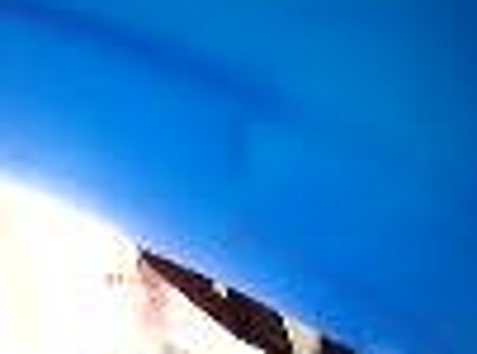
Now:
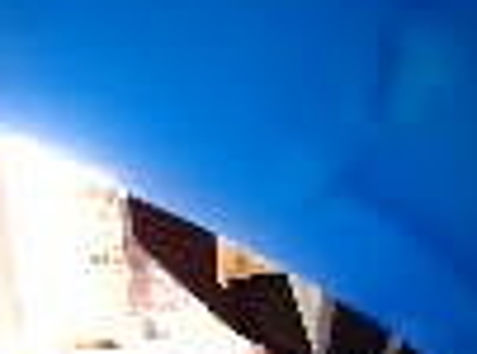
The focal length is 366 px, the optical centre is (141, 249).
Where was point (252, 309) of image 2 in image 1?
[255, 316]
